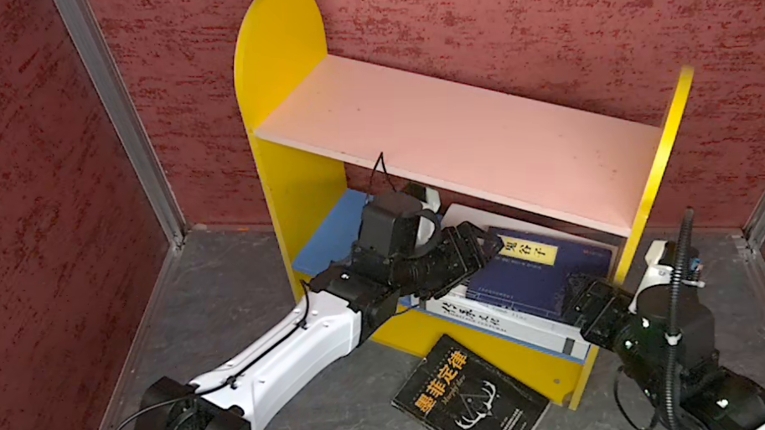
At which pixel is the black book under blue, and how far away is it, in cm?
(488, 409), 96.4 cm
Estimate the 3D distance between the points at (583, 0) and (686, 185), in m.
0.460
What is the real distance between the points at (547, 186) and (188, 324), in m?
0.720
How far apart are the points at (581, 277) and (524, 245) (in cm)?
18.5
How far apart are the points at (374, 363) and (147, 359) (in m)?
0.391
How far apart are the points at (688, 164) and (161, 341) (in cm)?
102.9
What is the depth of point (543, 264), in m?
0.889
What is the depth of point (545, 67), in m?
0.999
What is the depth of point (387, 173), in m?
0.755
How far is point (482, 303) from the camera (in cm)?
86.1
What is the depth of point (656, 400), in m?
0.616
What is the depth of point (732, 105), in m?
1.066
